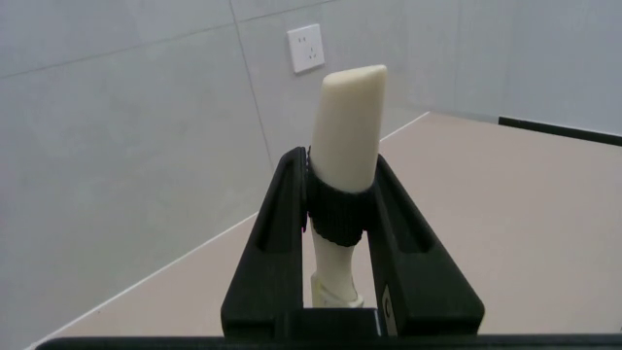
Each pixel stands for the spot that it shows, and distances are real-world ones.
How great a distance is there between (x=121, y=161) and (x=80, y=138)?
59mm

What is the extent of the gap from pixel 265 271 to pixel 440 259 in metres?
0.040

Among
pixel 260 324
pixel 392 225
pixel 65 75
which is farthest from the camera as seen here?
pixel 65 75

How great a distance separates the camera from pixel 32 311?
1.501ft

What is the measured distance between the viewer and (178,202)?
535 millimetres

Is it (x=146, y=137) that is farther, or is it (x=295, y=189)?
(x=146, y=137)

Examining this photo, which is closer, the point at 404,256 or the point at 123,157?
the point at 404,256

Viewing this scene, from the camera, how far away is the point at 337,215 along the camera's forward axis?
0.314ft

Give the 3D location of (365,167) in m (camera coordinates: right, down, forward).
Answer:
(0.016, -0.003, 0.091)

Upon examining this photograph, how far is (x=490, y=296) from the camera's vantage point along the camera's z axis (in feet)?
1.438

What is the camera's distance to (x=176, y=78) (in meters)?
0.459

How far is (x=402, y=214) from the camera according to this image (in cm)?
8.7

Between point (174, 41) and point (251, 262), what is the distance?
1.506ft

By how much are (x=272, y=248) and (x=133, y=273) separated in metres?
0.559

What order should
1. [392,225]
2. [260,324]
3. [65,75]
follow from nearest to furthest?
[260,324]
[392,225]
[65,75]

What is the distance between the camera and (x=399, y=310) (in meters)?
0.065

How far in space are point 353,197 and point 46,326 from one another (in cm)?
60.3

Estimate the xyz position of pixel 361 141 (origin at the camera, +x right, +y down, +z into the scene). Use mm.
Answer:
(14, -10, 86)

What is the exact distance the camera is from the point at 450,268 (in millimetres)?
69

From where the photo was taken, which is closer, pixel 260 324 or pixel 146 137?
pixel 260 324

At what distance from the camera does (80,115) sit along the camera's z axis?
1.321 feet

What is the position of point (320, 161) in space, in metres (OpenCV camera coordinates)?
(0.003, -0.005, 0.092)
